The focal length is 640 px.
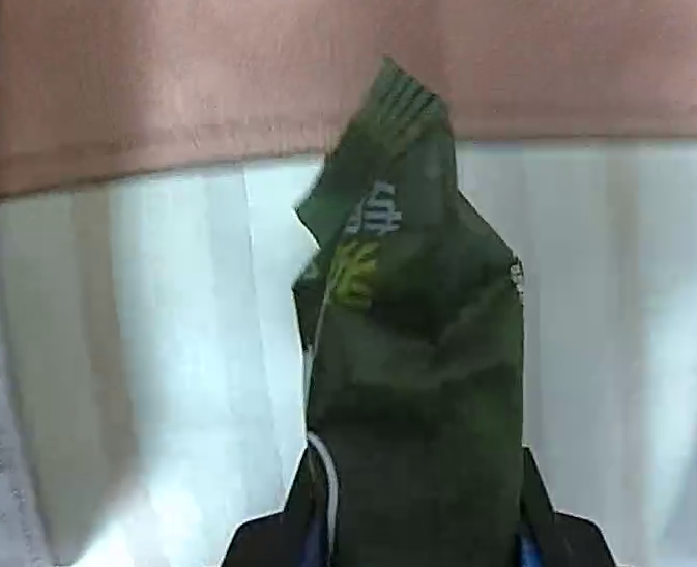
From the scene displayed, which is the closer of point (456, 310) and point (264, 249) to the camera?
point (456, 310)

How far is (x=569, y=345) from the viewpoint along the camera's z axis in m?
0.21

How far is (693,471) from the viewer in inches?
8.57

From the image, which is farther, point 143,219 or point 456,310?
point 143,219

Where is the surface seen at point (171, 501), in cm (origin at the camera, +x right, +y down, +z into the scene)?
(-6.1, 7.3, 20.1)

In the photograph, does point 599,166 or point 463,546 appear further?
point 599,166

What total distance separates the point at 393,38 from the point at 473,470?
153mm

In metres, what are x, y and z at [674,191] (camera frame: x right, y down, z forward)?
(0.120, -0.035, 0.210)

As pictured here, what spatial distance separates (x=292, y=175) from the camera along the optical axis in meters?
0.20

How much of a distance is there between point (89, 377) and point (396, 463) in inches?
5.37

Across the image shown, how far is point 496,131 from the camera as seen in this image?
0.667ft

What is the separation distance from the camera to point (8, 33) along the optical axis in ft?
0.61

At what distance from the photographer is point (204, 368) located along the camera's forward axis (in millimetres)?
200

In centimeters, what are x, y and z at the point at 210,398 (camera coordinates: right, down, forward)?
(-4.5, 3.7, 20.0)

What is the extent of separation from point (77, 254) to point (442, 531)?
0.15 meters

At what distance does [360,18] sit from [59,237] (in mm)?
121

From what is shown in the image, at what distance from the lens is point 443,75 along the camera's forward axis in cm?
20.1

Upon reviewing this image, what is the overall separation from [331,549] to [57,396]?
0.443 feet

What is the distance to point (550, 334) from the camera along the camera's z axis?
0.21 m

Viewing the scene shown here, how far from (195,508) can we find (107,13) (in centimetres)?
16.9

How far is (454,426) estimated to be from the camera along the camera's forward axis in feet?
0.31
